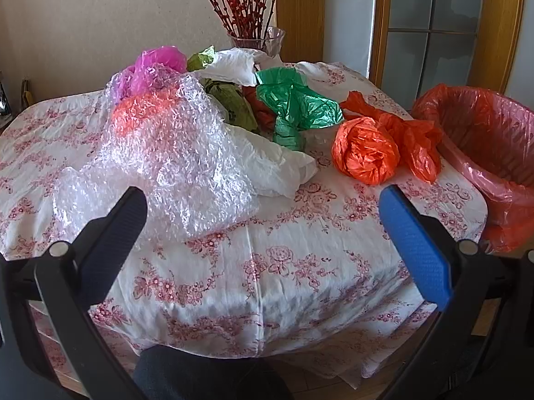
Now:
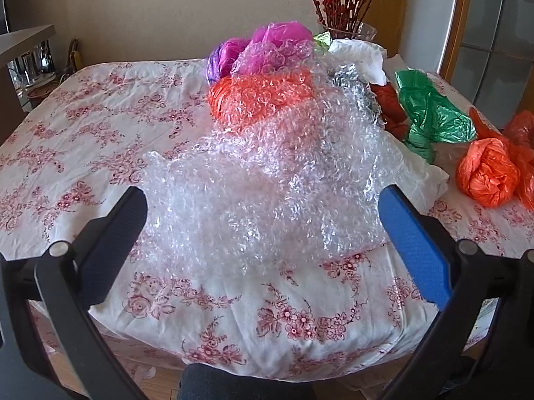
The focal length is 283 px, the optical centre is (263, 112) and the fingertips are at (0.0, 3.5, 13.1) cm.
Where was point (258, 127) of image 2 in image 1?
[127, 137]
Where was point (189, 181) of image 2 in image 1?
[87, 184]
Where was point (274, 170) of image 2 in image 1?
[143, 169]
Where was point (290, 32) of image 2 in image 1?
[160, 56]
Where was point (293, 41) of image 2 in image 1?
[163, 62]
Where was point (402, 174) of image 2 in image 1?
[255, 162]
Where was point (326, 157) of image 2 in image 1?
[179, 154]
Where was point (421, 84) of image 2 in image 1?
[283, 79]
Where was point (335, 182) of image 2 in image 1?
[189, 174]
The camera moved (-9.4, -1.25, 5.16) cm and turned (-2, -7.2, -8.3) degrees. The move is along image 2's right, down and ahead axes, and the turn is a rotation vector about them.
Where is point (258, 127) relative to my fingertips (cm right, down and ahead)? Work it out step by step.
In image 1: (127, 137)
Lens distortion: too large to triangulate
Depth: about 21.5 cm
Right of the camera = (x - centre x) * depth / focal length = (258 - 263) * 21.5 / 283 = -0.4 cm
Down from the camera = (y - centre y) * depth / focal length = (127 - 112) * 21.5 / 283 = 1.1 cm
Offset = (right, down, depth) - fingertips = (-0.4, 1.1, 21.5) - (0.0, 3.5, 13.1) = (-0.4, -2.4, 8.4) cm
Between the fingers? no
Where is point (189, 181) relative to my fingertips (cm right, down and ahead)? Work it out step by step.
In image 1: (87, 184)
Lens distortion: too large to triangulate
Depth: about 20.5 cm
Right of the camera: about -5.6 cm
Down from the camera: about 5.3 cm
Offset = (right, down, depth) - fingertips = (-5.6, 5.3, 20.5) - (0.0, 3.5, 13.1) = (-5.6, 1.8, 7.4) cm
Between the fingers? no
